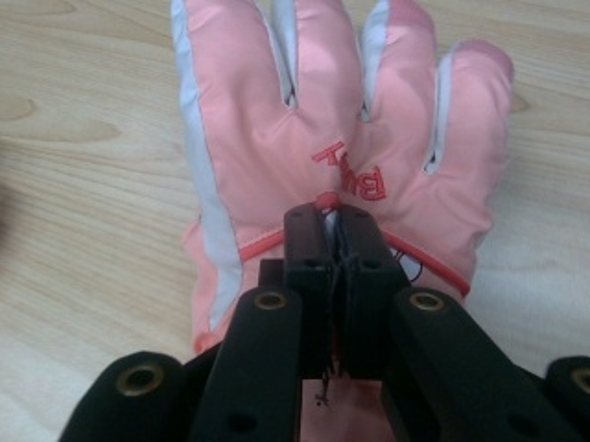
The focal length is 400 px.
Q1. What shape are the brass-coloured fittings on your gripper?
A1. They are round, like small rings.

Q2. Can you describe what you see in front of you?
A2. A pink padded glove with pale side panels and red lettering lies on a light wood-grain surface. My black gripper reaches in from the bottom of the view, with its jaws over the middle of the glove.

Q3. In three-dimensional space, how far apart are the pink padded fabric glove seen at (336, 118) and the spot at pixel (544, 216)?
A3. 85 mm or so.

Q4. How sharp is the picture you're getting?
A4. It's a little soft and grainy, but the main things are still easy to make out.

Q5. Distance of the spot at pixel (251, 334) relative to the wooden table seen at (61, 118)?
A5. That's roughly 170 mm.

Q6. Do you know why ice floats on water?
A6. Water expands as it freezes, so ice is less dense than liquid water.

